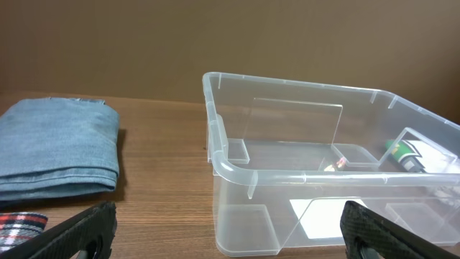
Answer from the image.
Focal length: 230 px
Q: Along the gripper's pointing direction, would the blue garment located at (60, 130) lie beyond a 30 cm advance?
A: nope
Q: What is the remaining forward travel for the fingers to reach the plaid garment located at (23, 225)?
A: Around 8.0 cm to go.
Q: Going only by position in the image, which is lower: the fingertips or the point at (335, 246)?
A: The point at (335, 246) is lower in the image.
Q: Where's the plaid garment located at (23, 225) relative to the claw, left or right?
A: Left, judging by the image.
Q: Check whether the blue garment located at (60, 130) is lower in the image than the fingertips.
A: Nope.
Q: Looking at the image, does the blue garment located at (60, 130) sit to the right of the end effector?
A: nope
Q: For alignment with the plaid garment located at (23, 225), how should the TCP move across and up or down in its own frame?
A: You'd move 19.0 cm left and 9.9 cm down.
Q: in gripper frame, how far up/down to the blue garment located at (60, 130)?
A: You'd move 7.7 cm down.
